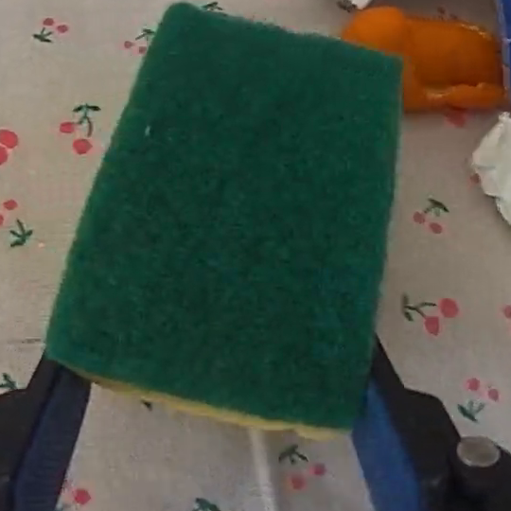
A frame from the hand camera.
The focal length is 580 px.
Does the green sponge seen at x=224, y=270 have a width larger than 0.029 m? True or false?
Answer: True.
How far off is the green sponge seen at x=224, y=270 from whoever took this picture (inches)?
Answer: 4.1
